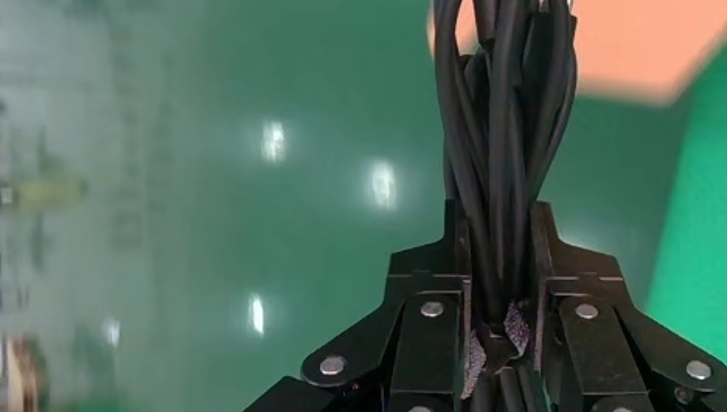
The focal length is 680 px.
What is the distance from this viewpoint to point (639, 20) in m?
0.396

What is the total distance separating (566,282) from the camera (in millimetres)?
128

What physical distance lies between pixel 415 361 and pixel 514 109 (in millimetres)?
64

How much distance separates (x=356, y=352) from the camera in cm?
11.3

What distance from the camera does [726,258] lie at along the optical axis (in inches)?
14.86

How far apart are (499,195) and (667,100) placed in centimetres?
30.7

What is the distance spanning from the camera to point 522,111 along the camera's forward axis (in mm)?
148

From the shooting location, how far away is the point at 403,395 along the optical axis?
9.8 cm

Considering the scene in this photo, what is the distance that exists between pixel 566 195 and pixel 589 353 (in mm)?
384

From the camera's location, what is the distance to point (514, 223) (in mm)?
146

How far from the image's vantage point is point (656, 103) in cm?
40.5

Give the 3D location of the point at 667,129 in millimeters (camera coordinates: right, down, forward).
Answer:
(190, -48, 402)

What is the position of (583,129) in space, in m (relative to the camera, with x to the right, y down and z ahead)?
(0.153, -0.053, 0.454)

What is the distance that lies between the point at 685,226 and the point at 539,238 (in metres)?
0.302

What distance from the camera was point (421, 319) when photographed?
11.8 cm

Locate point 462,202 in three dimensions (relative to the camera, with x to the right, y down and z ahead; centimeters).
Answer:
(2.3, -0.1, 15.2)
